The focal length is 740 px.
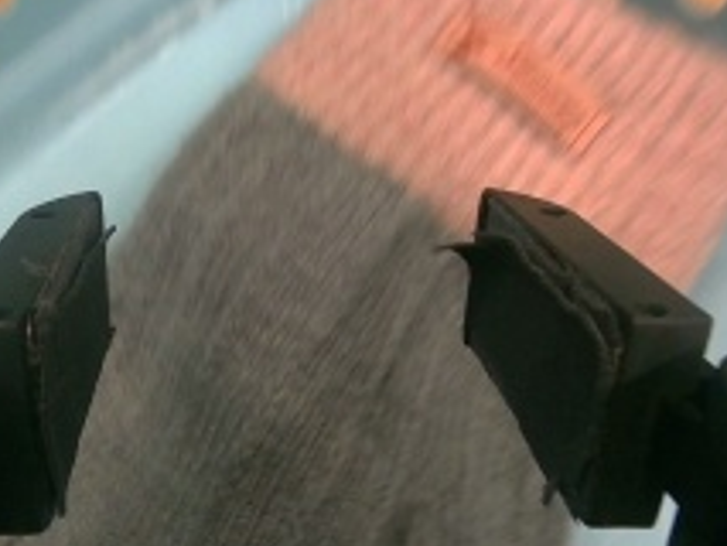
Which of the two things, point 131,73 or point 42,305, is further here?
point 131,73

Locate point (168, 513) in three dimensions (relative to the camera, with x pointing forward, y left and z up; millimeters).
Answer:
(145, 39, -48)

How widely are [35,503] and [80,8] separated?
132mm

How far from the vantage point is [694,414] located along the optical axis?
0.08 meters

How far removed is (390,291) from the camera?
0.518 feet

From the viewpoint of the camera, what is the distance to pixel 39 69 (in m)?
0.17

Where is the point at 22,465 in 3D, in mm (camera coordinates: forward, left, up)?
(75, 36, -21)

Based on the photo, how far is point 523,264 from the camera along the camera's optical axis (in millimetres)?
98

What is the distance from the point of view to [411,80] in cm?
17.3

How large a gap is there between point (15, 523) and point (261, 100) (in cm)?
11.8

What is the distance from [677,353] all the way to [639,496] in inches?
0.69

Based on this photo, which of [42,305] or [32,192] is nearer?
[42,305]

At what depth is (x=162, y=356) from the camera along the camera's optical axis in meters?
0.15

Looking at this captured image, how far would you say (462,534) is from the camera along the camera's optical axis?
0.482ft

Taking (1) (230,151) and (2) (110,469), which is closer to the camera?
(2) (110,469)

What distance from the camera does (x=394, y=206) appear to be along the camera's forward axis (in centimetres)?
16.4

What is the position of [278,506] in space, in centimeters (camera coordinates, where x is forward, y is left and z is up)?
(14.5, 1.7, -4.6)

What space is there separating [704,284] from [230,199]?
0.10 meters

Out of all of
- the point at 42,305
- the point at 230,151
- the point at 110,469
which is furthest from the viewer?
the point at 230,151

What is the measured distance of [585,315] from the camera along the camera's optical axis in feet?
0.28

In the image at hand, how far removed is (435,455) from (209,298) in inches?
2.20

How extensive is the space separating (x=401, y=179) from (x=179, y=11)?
0.07 metres

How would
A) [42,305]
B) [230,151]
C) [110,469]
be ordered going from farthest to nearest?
[230,151] > [110,469] > [42,305]
